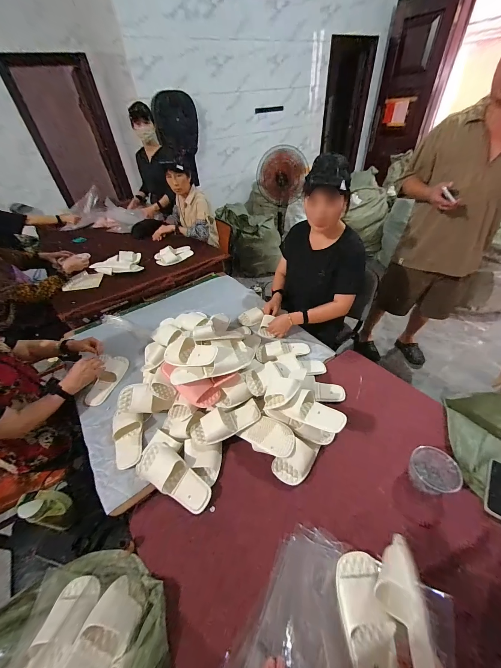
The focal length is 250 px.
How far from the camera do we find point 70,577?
0.644 metres

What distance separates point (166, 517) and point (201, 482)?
0.119 metres

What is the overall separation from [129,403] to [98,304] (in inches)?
30.04

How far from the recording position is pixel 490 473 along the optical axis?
29.12 inches

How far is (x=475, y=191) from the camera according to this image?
1186mm

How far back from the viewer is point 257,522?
0.674 m

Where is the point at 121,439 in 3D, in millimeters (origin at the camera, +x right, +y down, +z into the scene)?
(-445, 362, 867)

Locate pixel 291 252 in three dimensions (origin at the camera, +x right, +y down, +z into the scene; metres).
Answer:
(0.217, -0.425, 1.313)

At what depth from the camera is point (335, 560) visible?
602mm

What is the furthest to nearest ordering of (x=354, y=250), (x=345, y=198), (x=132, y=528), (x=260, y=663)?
(x=354, y=250) → (x=345, y=198) → (x=132, y=528) → (x=260, y=663)

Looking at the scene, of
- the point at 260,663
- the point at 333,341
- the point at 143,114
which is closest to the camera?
the point at 260,663

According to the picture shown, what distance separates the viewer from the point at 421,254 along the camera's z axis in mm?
1444

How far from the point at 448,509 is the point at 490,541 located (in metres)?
0.094

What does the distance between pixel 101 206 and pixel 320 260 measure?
2183 mm

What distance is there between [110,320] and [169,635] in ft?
4.195

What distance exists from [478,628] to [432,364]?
188.9 centimetres

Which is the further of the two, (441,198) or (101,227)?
(101,227)

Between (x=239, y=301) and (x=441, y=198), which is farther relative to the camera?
(x=239, y=301)

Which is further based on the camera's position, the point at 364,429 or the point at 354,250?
the point at 354,250

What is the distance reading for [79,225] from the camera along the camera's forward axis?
2238 mm

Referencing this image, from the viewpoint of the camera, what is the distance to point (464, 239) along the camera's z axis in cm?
131.9

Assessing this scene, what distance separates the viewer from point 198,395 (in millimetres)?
881

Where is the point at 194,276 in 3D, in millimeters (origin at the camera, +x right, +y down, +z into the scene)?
(-367, -379, 1650)
